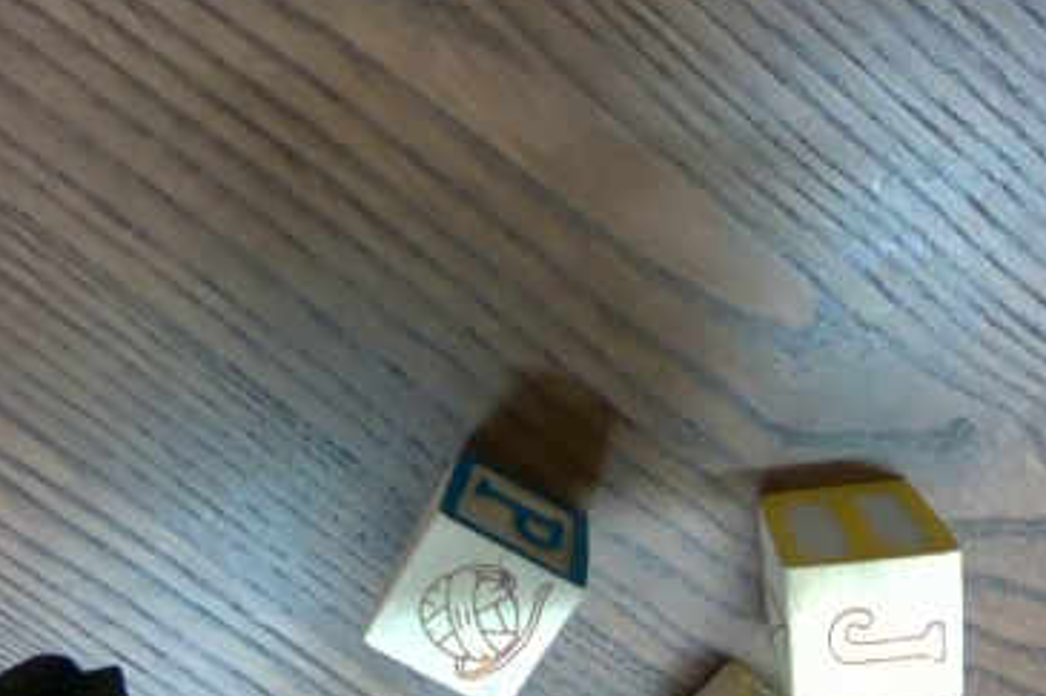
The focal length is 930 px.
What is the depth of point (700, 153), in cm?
16.7
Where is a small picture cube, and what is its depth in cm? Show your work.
Position in the image: (482, 588)
Edges: (437, 680), (534, 492)
Apparent size = sqrt((534 - 437)**2 + (680 - 492)**2) = 212 px
True size ~ 3.9 cm
Distance = focal length * true size / apparent size = 930 * 3.9 / 212 = 17.1 cm
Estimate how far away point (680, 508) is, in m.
0.188
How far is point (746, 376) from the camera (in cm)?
17.9
